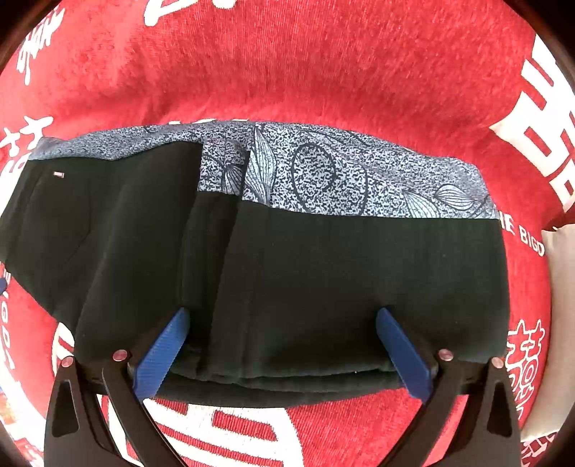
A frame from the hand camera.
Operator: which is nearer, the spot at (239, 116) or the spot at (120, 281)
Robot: spot at (120, 281)
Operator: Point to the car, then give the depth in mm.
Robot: can't see any car
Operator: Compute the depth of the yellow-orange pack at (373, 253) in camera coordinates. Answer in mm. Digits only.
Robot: no yellow-orange pack in this image
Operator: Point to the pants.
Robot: (323, 280)
